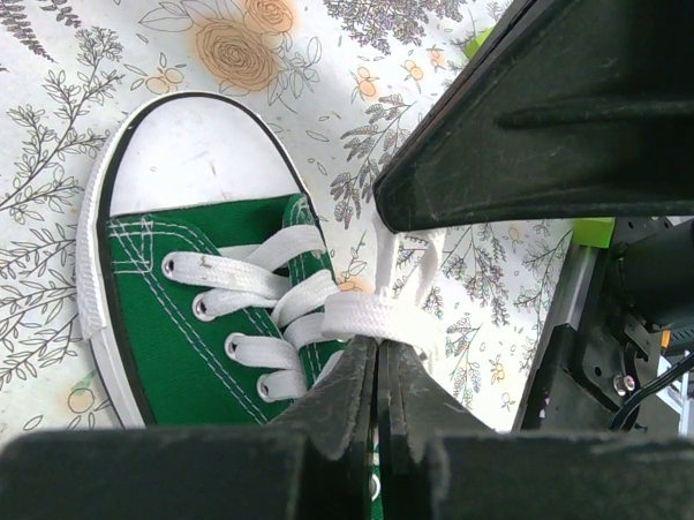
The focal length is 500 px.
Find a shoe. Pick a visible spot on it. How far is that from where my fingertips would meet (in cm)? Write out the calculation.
Where the fingertips would meet: at (383, 344), depth ≈ 14.9 cm
Shoe: at (206, 276), depth ≈ 15.7 cm
Forward = object depth - fingertip depth = 15.7 - 14.9 = 0.8 cm
Right of the fingertips ≈ -5.6 cm
Down from the fingertips ≈ -2.1 cm
Distance = √(forward² + right² + down²) = √(0.8² + (-5.6)² + (-2.1)²) = 6.0 cm
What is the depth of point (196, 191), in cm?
17.3
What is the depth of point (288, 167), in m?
0.203
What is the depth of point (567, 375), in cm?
30.6
